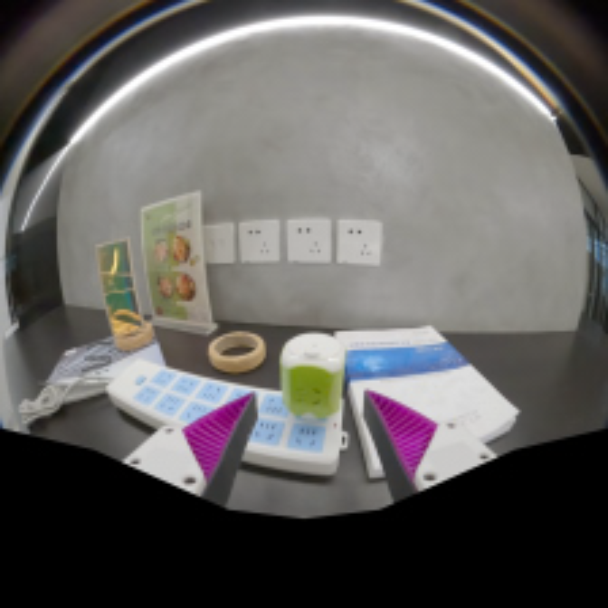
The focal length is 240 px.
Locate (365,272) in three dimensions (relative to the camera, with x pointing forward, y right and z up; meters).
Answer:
(0.469, 0.123, 0.062)

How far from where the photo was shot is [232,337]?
17.16 inches

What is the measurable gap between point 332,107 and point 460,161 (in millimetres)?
297

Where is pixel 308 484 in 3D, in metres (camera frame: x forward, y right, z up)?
(0.181, 0.004, -0.177)

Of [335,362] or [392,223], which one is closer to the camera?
[335,362]

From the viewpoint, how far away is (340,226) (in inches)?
17.43

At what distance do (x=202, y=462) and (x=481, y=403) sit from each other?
32.3 centimetres

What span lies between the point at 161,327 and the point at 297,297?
0.361m

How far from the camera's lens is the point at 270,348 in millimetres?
441

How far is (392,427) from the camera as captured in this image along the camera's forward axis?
0.106 m

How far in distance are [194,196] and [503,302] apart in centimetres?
74.9

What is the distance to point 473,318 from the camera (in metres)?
0.456

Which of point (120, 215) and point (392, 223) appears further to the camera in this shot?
point (120, 215)

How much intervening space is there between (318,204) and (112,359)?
0.528 m

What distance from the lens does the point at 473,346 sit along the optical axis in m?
0.408

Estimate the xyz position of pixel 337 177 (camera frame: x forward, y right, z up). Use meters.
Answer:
(0.418, 0.066, 0.247)

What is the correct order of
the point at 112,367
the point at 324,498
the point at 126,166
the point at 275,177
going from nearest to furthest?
the point at 324,498 → the point at 112,367 → the point at 275,177 → the point at 126,166

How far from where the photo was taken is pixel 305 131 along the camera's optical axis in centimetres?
39.4

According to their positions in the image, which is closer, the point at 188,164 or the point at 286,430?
the point at 286,430

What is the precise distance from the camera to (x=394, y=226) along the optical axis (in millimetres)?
430

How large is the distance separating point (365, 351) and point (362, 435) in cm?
17.3

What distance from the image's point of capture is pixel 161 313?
20.98 inches

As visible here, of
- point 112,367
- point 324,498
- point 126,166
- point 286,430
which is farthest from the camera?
point 126,166
